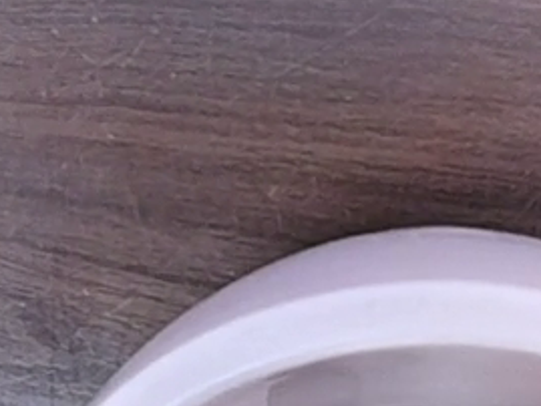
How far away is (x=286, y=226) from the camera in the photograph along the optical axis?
0.462 ft

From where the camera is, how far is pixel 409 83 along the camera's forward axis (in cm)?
14.1

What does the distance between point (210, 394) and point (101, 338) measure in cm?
6.6

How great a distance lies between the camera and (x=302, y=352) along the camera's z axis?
0.085m

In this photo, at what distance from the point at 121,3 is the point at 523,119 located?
0.324 ft

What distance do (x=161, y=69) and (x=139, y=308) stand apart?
54mm

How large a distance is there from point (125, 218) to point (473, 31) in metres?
0.086

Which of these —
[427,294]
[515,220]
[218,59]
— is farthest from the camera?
[218,59]

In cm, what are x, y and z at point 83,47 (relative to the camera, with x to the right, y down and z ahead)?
(-4.7, -3.8, 16.2)

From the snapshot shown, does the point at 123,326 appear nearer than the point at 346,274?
No

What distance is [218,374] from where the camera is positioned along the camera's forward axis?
0.087 metres

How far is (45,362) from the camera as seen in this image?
149 millimetres

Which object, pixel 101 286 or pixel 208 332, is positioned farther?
pixel 101 286

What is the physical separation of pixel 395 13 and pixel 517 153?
4.1 centimetres

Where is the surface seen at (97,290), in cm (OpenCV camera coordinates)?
(-3.9, 1.9, 14.8)

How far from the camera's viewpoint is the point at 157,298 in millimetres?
145

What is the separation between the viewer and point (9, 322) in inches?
6.01

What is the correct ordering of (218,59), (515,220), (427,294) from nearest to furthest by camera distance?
(427,294) < (515,220) < (218,59)

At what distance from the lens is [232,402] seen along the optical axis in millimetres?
94

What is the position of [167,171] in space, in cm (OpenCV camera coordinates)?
(-2.3, -0.7, 15.0)

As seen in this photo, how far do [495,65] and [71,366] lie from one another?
11.4 cm

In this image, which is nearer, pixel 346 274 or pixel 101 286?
pixel 346 274

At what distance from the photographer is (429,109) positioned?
139 millimetres
